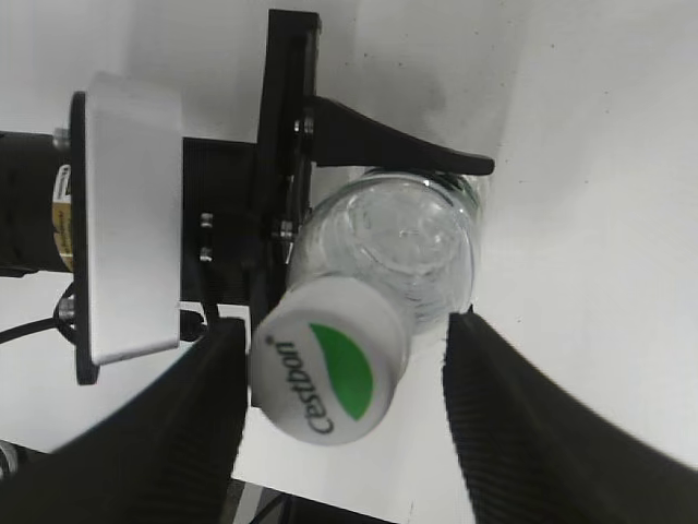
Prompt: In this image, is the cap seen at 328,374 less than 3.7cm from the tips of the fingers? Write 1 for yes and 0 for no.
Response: 1

